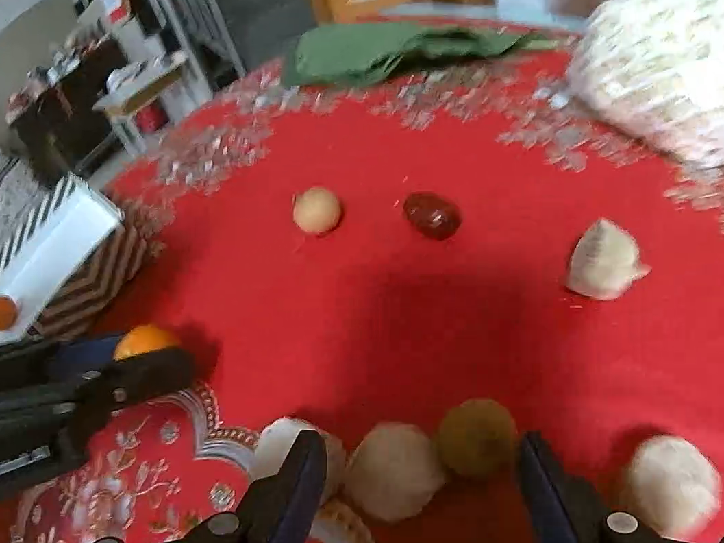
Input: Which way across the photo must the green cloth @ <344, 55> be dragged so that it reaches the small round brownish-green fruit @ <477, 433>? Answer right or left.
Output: Right.
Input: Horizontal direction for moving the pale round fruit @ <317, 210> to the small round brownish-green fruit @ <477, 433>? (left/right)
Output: Right.
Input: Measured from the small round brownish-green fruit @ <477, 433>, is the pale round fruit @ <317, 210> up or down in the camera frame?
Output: Up.
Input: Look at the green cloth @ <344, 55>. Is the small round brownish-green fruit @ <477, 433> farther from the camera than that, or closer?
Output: Closer.
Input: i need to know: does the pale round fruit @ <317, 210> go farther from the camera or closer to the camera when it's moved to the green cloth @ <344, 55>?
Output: Farther.
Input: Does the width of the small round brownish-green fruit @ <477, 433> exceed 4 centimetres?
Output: No.
